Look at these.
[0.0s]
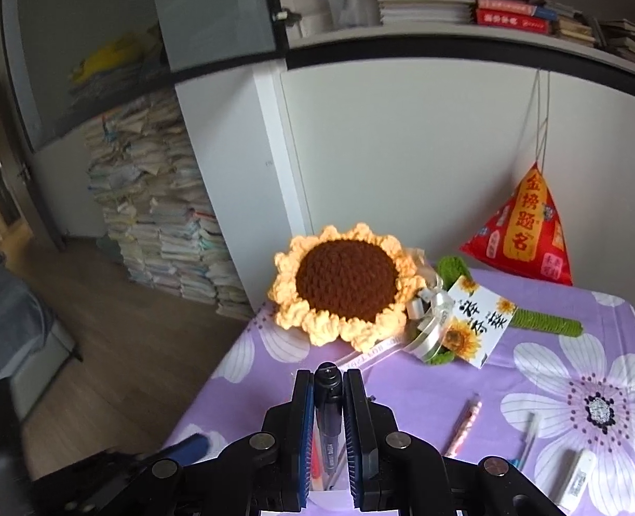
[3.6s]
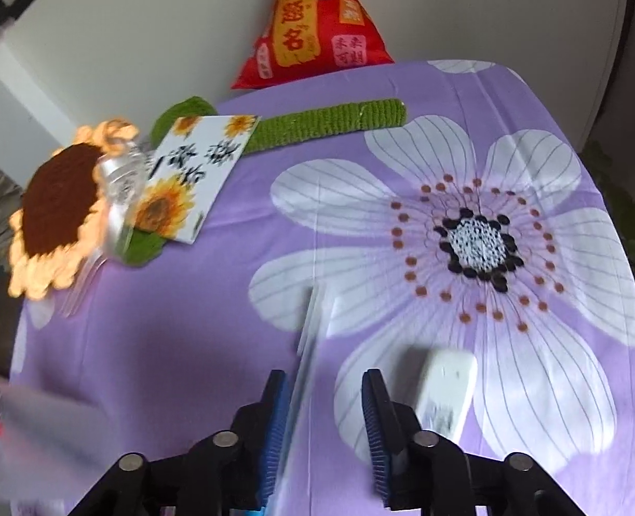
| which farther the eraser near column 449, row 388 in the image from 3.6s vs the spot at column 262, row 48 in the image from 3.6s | The spot at column 262, row 48 in the image from 3.6s |
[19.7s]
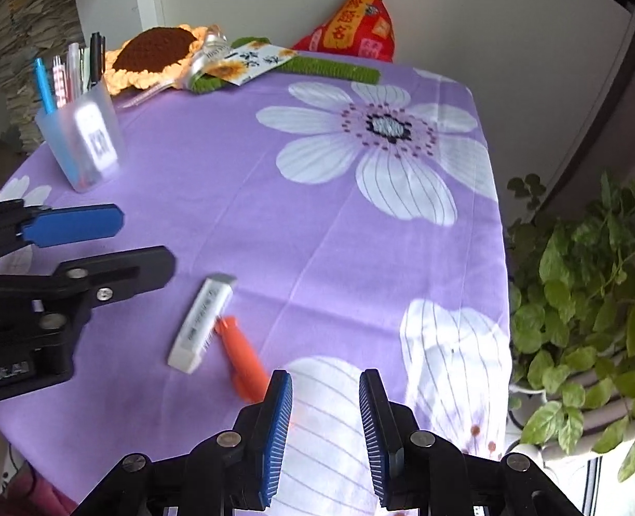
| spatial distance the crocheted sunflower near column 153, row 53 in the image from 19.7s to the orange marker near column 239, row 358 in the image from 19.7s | 16.5 in |
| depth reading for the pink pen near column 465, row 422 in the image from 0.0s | 10.4 in |
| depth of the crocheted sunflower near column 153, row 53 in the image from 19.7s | 12.9 in |
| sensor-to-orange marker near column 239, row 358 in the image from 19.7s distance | 6.1 in |
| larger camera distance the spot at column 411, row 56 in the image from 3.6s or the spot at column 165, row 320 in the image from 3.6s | The spot at column 411, row 56 in the image from 3.6s |
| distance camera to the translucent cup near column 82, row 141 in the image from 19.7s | 8.2 in |
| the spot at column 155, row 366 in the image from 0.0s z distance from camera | 41.7 in |
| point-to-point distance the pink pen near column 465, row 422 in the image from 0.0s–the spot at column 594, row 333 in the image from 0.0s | 9.7 in |
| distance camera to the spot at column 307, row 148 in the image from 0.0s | 26.8 in |
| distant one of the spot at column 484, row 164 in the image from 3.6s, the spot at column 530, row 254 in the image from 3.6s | The spot at column 484, row 164 in the image from 3.6s |
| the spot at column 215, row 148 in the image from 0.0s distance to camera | 27.4 in |
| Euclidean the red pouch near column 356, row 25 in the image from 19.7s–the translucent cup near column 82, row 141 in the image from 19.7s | 17.8 in |
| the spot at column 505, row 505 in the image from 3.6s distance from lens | 2.0 in |
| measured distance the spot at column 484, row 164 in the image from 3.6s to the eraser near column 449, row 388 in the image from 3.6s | 5.9 in |
